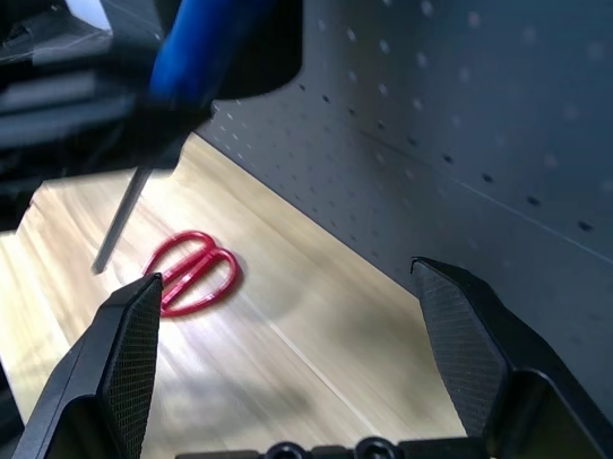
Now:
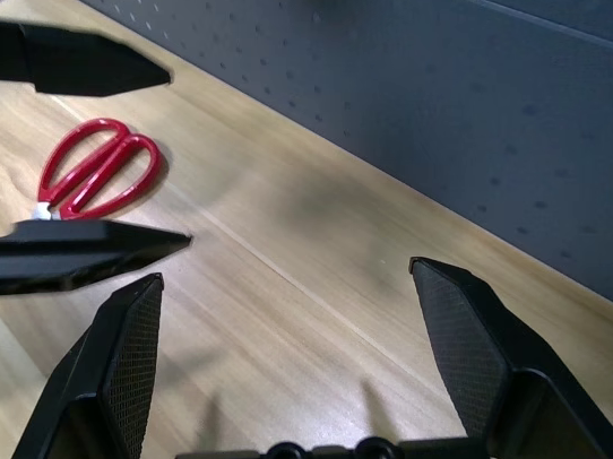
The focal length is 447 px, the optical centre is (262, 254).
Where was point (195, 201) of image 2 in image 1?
[264, 313]
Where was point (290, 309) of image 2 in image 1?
[335, 420]
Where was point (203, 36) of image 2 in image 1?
[284, 175]
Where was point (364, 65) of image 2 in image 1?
[415, 226]
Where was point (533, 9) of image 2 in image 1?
[545, 223]
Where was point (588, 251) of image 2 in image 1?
[608, 409]
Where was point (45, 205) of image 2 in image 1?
hidden
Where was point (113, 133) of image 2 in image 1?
[202, 244]
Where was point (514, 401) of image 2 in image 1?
on the gripper
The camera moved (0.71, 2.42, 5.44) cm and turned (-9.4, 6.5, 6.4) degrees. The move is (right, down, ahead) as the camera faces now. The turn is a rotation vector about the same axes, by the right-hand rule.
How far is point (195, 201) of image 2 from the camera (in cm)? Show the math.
In image 1: (264, 313)
Lens distortion: small
With the camera's turn undone = (264, 313) rotated by (9.4, -6.5, -6.4) degrees = (216, 242)
Disparity in y = 242 - 201 = 41 px
Pixels from centre = 242 - 254 = -12 px
Depth = (focal length × move down - pixels from centre × move ahead) / disparity = (447 × 2.42 - (-12) × 5.44) / 41 = (1081.74 - (-65.28)) / 41 = 1147.02 / 41 = 28.0 cm
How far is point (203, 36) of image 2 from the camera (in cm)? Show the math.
In image 1: (284, 175)
Lens distortion: small
With the camera's turn undone = (284, 175) rotated by (9.4, -6.5, -6.4) degrees = (219, 97)
Disparity in y = 97 - 36 = 61 px
Pixels from centre = 97 - 254 = -157 px
Depth = (focal length × move down - pixels from centre × move ahead) / disparity = (447 × 2.42 - (-157) × 5.44) / 61 = (1081.74 - (-854.08)) / 61 = 1935.82 / 61 = 31.7 cm
